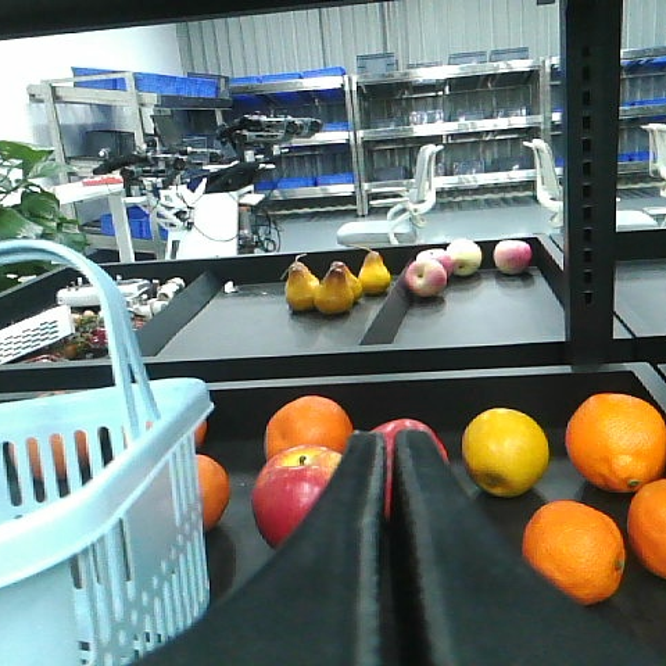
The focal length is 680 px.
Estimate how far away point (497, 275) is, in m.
1.524
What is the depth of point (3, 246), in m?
0.428
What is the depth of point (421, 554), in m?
0.081
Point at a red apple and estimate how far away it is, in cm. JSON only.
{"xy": [425, 278], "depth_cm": 134.9}
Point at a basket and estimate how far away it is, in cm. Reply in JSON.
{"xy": [74, 555], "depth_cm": 29.5}
